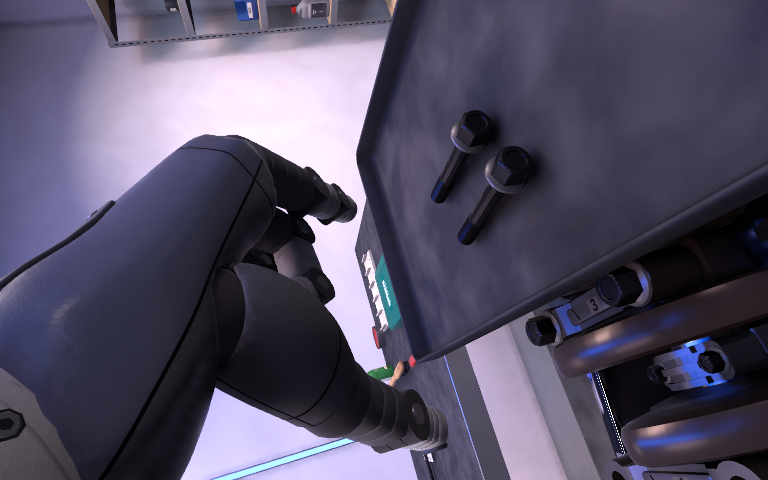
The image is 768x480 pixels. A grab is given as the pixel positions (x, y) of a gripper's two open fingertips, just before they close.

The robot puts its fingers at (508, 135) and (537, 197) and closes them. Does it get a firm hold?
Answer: Yes

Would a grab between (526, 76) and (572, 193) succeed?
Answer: No

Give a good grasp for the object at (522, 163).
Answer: [[503, 115], [537, 227]]

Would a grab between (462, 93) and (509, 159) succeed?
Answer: No

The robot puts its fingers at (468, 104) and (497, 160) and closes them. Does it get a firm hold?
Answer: Yes

